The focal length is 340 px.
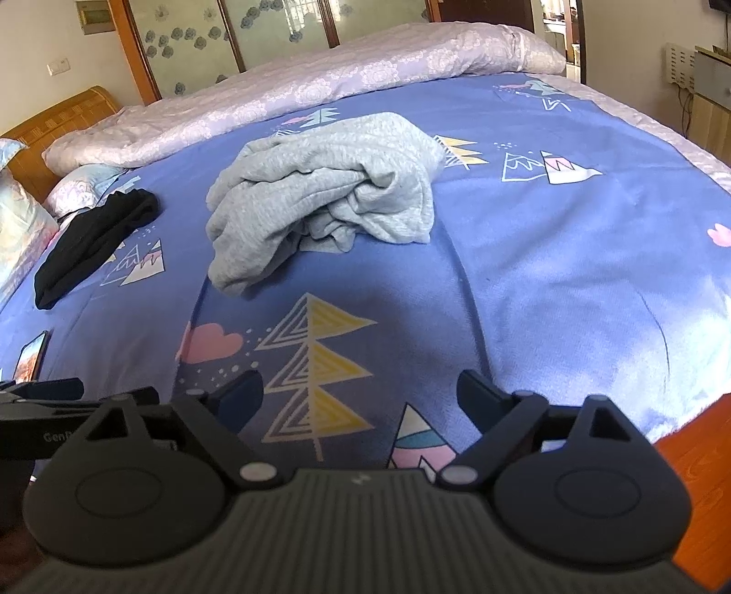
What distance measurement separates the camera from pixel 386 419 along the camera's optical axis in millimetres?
187

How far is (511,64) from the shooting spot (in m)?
0.756

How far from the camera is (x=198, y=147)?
0.810 metres

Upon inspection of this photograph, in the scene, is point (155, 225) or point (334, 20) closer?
point (155, 225)

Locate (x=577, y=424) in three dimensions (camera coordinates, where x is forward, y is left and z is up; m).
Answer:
(0.066, -0.053, -0.031)

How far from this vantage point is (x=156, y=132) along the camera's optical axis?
3.103 ft

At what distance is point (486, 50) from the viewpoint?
72.7 cm

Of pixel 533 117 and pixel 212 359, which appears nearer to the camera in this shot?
pixel 212 359

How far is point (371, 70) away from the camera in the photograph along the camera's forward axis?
0.769 m

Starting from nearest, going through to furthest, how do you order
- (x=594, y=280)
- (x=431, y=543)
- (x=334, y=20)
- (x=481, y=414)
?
(x=431, y=543) < (x=481, y=414) < (x=594, y=280) < (x=334, y=20)

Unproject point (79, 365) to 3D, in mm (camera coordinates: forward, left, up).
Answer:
(282, 312, -79)

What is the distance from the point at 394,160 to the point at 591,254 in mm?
186

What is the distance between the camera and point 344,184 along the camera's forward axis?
23.6cm

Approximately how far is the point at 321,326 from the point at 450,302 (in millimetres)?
95

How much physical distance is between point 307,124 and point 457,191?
482 millimetres

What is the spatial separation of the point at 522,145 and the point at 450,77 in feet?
1.744

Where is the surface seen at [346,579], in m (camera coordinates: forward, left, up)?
(0.034, 0.002, -0.038)

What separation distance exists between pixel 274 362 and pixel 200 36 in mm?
2344

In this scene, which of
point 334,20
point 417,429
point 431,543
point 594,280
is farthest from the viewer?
point 334,20

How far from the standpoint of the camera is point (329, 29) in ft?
5.405

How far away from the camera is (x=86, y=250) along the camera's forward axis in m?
0.456

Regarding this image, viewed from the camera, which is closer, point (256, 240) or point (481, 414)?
point (481, 414)

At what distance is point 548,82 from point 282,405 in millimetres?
964
